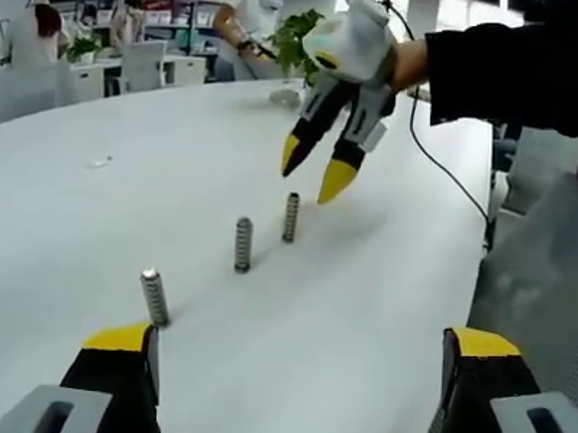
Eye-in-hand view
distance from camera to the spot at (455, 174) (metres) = 0.620
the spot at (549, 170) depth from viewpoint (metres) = 0.920
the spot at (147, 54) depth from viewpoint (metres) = 2.300
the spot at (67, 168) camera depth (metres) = 0.434
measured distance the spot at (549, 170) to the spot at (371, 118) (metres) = 1.193
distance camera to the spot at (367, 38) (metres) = 0.225
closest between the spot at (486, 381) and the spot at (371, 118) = spot at (486, 381)
